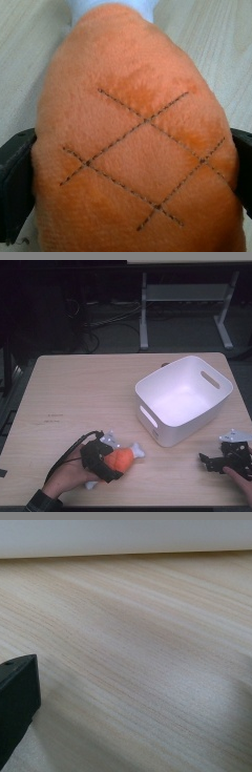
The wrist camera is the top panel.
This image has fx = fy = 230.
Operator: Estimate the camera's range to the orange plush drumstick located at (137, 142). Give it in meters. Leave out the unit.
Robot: 0.067
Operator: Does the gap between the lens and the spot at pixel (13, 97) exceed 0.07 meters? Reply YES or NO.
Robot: YES
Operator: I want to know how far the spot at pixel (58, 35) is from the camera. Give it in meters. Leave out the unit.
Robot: 0.123
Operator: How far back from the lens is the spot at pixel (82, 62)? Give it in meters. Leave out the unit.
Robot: 0.074
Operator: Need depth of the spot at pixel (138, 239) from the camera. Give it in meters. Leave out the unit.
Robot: 0.065
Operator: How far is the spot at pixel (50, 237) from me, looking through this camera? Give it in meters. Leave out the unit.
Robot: 0.069
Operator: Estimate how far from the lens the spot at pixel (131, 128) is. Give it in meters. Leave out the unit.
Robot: 0.068
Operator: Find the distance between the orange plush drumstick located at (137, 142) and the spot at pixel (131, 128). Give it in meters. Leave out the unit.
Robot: 0.004
